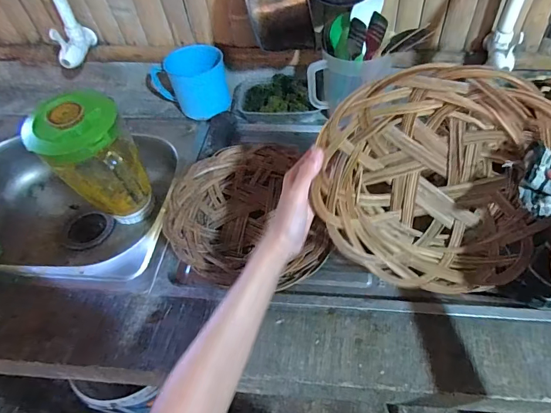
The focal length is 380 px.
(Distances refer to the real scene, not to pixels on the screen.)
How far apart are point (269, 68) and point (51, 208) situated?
0.593 m

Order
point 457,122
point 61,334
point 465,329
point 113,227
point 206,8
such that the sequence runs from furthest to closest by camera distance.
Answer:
point 113,227 → point 206,8 → point 61,334 → point 465,329 → point 457,122

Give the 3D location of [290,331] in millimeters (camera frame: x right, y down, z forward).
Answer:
(21, 168, 514)

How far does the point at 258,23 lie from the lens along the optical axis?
584 mm

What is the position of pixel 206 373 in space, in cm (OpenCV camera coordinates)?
(-6.1, 15.0, 35.0)

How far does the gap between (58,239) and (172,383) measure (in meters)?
0.625

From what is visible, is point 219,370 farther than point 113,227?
No

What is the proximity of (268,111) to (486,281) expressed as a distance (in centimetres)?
51.4

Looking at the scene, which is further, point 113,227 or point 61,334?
point 113,227

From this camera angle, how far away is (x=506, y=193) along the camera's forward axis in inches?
14.41

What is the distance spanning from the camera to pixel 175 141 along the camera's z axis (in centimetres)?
81.3

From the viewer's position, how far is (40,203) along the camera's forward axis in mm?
913

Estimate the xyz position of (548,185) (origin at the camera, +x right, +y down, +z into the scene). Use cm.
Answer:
(23.2, -1.8, 30.9)

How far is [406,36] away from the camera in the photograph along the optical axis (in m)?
0.640

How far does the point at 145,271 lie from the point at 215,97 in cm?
39.3

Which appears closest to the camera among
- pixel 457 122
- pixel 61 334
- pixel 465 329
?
pixel 457 122

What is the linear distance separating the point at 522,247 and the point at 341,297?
9.76 inches

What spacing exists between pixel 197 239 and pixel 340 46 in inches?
17.30

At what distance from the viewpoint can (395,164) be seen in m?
0.396

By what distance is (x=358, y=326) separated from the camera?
508 millimetres

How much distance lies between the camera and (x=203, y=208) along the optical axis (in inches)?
22.89

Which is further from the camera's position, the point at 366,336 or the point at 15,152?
the point at 15,152

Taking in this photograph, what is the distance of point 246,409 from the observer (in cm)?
125.6
